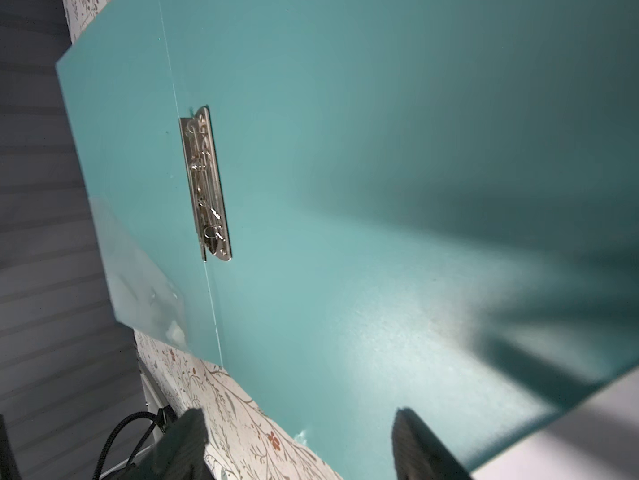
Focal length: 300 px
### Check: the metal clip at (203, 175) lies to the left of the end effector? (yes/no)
Yes

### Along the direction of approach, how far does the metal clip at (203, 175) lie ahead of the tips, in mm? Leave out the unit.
147

